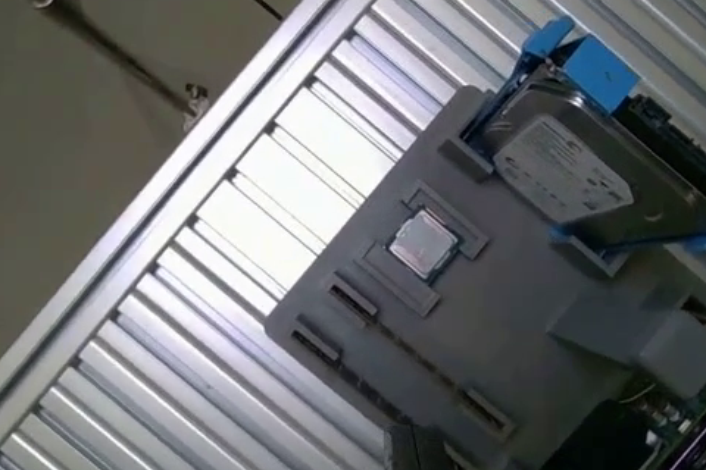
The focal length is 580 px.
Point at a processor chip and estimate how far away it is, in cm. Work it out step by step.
Pixel: (422, 244)
Endpoints: (402, 224), (445, 265)
Span in pixels = sqrt((445 - 402)**2 + (265 - 224)**2) = 59 px
Actual span ~ 3.6 cm
Distance = focal length * actual span / span in pixels = 580 * 3.6 / 59 = 35.4 cm
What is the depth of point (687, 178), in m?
0.226
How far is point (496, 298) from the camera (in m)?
0.369
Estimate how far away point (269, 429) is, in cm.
37.6
